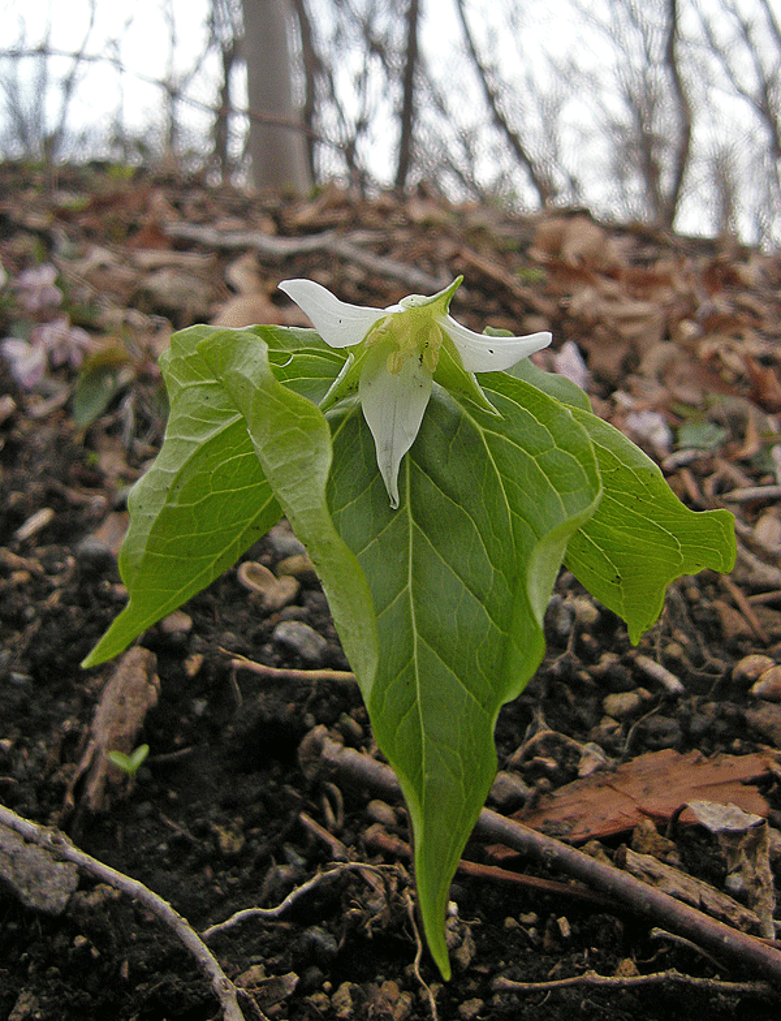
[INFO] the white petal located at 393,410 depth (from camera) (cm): 23
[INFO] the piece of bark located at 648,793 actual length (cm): 8
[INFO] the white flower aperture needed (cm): 6
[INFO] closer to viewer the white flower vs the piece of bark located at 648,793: white flower
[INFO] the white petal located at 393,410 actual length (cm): 4
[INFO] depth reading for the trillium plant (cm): 23
